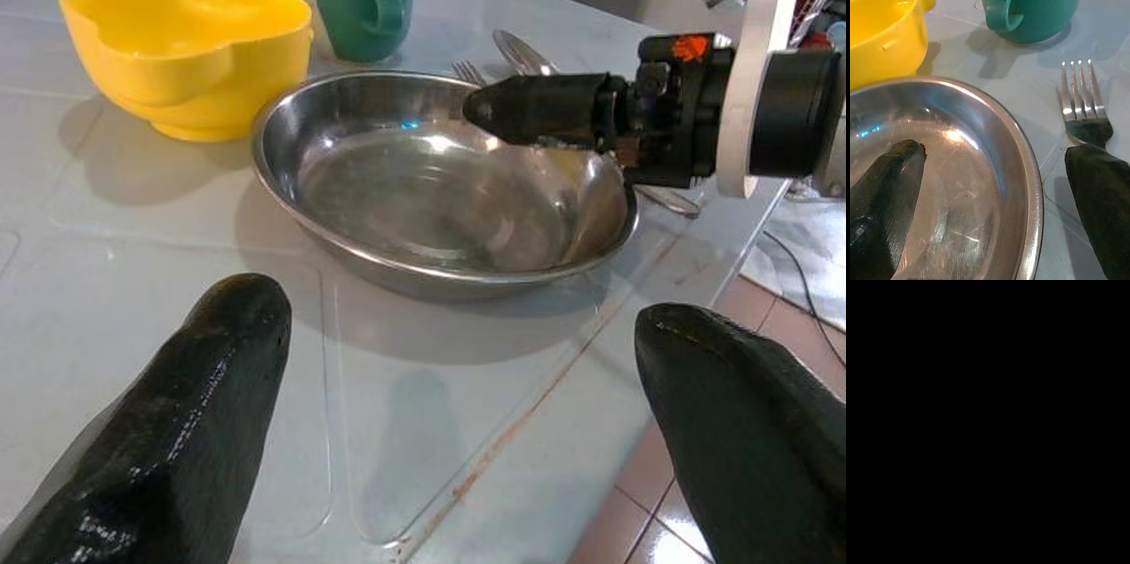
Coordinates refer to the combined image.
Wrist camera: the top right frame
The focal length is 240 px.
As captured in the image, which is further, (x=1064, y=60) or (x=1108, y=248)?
(x=1064, y=60)

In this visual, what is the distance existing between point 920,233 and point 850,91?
10.3 centimetres

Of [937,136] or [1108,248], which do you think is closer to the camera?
[1108,248]

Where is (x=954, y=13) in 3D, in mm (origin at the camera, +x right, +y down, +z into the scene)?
(-41, -144, 264)

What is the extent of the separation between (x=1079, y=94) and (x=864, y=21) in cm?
19.1

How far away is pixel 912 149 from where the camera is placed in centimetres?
8.8

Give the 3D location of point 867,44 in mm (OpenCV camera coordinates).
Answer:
(-74, -58, 138)

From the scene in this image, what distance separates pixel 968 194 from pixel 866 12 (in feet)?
0.610

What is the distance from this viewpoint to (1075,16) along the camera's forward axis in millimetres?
210

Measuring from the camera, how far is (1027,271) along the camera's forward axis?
0.243ft

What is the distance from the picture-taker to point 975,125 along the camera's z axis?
136 millimetres

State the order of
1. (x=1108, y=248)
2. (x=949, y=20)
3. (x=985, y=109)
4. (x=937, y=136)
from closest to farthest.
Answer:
(x=1108, y=248), (x=985, y=109), (x=937, y=136), (x=949, y=20)

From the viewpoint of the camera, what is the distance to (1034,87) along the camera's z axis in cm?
16.2

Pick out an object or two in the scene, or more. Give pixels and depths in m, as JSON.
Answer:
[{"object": "fork", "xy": [1083, 104], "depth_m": 0.144}]

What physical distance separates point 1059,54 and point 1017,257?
14.9 cm

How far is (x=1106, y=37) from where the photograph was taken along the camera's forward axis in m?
0.185

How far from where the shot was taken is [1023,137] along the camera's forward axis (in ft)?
0.343

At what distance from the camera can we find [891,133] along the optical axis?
162mm
